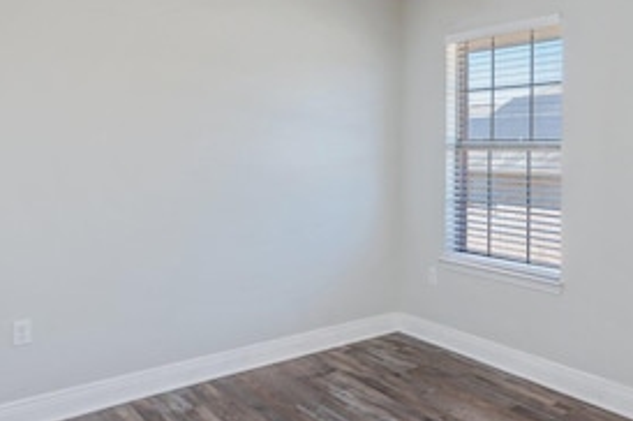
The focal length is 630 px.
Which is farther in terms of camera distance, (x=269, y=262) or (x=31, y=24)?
(x=269, y=262)

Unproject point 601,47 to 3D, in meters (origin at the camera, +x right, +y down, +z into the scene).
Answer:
(1.53, -0.87, 3.13)

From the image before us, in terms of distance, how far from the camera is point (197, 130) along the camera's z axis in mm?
3680

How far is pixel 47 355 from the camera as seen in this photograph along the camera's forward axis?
11.0ft

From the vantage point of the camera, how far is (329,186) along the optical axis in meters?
4.23

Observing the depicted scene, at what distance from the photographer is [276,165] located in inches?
157

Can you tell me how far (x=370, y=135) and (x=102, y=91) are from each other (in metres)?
1.82

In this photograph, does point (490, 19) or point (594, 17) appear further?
point (490, 19)

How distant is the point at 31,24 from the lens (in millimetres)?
3129

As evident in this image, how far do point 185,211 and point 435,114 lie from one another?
1.78m

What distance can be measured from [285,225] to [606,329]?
6.45 feet

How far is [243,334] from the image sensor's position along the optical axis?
3.96 metres

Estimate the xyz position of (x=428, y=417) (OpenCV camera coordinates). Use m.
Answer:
(0.58, 1.01, 3.24)

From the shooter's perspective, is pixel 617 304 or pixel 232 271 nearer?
pixel 617 304

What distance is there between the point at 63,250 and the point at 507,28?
2762mm

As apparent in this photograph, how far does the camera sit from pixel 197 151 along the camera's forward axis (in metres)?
3.70

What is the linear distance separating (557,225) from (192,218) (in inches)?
82.6

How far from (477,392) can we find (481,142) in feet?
5.06

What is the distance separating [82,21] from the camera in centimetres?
325

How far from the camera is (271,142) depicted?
395 centimetres

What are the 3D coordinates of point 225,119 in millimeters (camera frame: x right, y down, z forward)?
(-524, -560, 3769)
